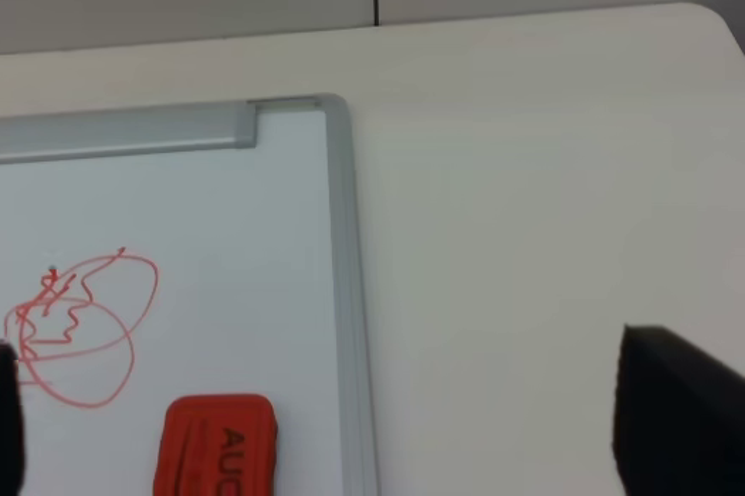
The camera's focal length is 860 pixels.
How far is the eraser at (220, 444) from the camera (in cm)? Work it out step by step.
Physical size ≈ 5.9 cm
Endpoints: (159, 444), (276, 444)
Apparent size = 276 − 159 = 117 px
Depth = focal length × physical size ÷ apparent size = 860 × 5.9 ÷ 117 = 43.4 cm
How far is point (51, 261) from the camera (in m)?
0.555
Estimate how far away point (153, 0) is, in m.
0.690
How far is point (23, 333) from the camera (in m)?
0.517
